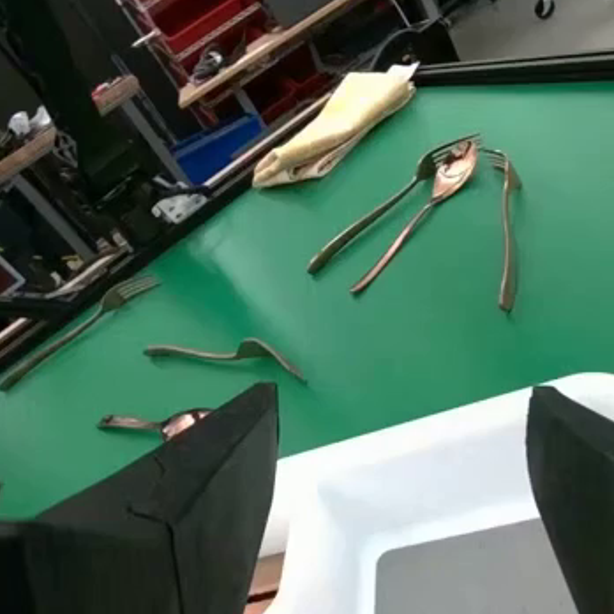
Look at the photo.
(1) Moving rightward in the image from the utensil at (429,161), is the gripper heading away from or toward the silverware at (253,348)?
Solution: away from
(2) Working right-to-left across the frame, which of the utensil at (429,161) and the silverware at (253,348) gets handled last, the silverware at (253,348) or the utensil at (429,161)?
Solution: the silverware
(3) If a printer prints this photo starting from its top edge, which of the silverware at (253,348) or the thin copper handle at (374,214) gets printed first?
Solution: the thin copper handle
(4) In top-left-origin pixel coordinates, is the y of the silverware at (253,348) minus the y of the thin copper handle at (374,214) negative or positive?
Solution: positive
